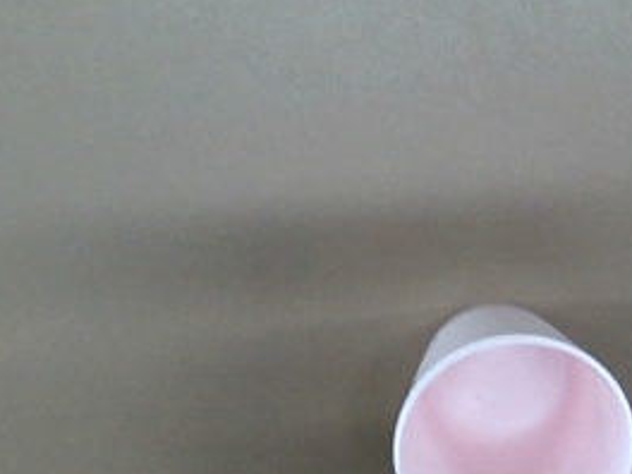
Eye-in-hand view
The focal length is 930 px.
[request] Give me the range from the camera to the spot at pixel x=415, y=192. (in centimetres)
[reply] 35.0 centimetres
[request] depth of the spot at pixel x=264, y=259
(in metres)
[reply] 0.359 metres
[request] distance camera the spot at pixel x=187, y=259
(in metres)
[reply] 0.362 metres
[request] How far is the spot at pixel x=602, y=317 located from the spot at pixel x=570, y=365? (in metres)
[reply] 0.023 metres
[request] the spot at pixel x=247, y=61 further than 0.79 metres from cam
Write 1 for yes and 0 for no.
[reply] 0
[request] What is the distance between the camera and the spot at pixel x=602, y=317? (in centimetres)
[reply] 35.2 centimetres
